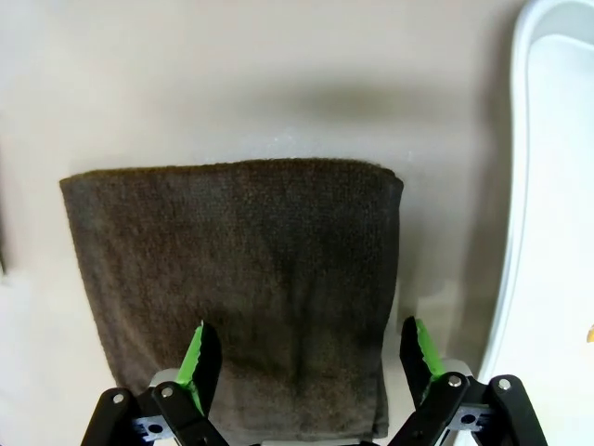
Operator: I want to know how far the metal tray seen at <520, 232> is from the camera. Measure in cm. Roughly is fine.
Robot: 11
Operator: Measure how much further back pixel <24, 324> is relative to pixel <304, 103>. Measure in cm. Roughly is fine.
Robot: 6
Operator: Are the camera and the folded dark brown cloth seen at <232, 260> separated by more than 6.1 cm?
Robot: Yes
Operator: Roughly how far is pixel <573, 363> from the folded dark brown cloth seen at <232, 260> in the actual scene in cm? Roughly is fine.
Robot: 21
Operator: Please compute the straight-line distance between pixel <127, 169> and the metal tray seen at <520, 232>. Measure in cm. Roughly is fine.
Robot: 17
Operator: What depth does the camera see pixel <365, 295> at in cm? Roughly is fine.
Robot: 14
